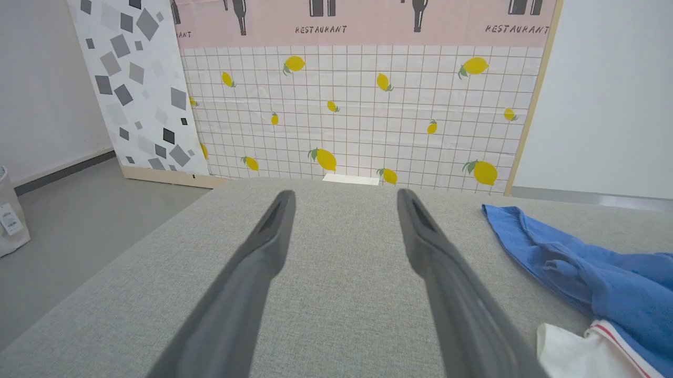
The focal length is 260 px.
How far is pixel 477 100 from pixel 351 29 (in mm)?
465

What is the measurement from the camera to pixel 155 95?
3.538ft

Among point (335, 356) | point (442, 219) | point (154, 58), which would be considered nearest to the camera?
point (335, 356)

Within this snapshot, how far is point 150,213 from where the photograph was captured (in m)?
1.077

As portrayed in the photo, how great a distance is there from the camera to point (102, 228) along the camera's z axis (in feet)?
3.236

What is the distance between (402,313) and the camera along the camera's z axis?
236 mm

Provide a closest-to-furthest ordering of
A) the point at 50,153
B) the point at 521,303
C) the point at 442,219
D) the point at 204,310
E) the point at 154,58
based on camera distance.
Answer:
the point at 204,310
the point at 521,303
the point at 442,219
the point at 154,58
the point at 50,153

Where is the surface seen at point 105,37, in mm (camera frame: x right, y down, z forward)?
(-941, -585, 1002)

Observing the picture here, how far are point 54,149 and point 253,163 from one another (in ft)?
4.084

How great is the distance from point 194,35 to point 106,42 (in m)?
0.435

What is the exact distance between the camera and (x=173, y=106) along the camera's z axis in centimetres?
108.2

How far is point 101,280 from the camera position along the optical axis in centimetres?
29.6

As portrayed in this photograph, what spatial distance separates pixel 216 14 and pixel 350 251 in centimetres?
97.2

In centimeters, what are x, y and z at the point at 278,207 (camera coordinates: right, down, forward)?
(-2.1, 1.1, 9.9)

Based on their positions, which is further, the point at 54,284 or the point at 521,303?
the point at 54,284

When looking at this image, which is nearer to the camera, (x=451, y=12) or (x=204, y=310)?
(x=204, y=310)

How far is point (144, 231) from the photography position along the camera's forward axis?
96.1cm

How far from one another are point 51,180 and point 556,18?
239.4 centimetres

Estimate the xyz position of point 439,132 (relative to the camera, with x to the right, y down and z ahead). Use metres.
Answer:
(0.366, -0.164, 0.883)

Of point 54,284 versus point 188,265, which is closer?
point 188,265

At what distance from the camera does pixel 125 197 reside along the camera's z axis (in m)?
1.211

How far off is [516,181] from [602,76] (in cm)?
46.2

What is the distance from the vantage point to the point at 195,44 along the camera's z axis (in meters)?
0.939
